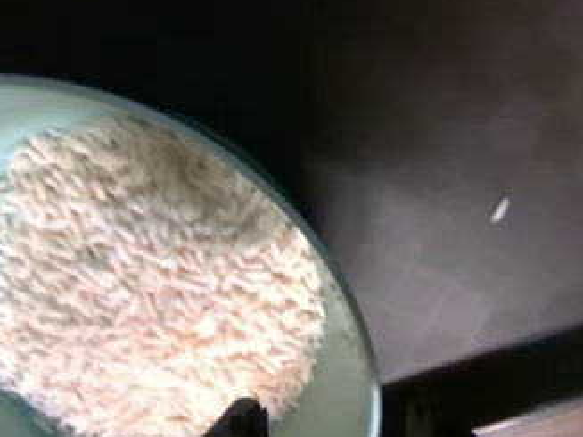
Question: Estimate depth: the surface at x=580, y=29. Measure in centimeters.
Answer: 12.3cm.

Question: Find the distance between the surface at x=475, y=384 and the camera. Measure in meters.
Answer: 0.150m.

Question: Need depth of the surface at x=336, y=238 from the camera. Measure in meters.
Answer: 0.143m.

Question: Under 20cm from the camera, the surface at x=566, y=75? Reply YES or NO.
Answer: YES.

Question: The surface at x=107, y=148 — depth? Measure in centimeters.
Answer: 13.3cm.

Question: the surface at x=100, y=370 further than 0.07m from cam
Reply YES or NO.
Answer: YES.

